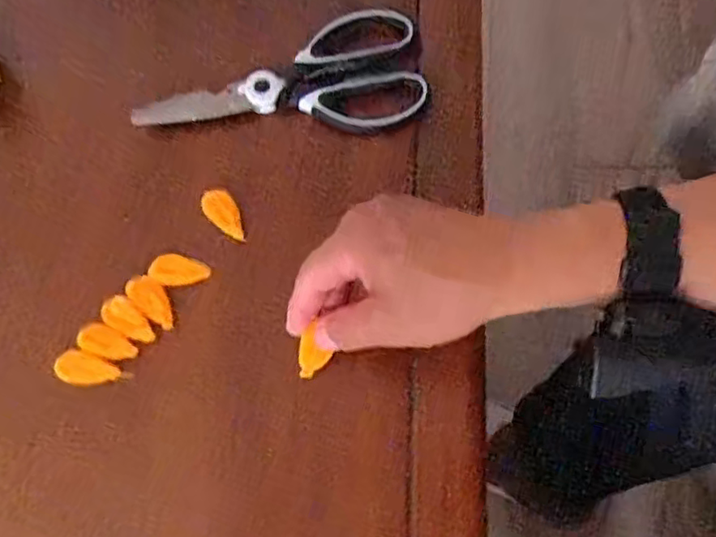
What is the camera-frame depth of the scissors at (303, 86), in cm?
44.1
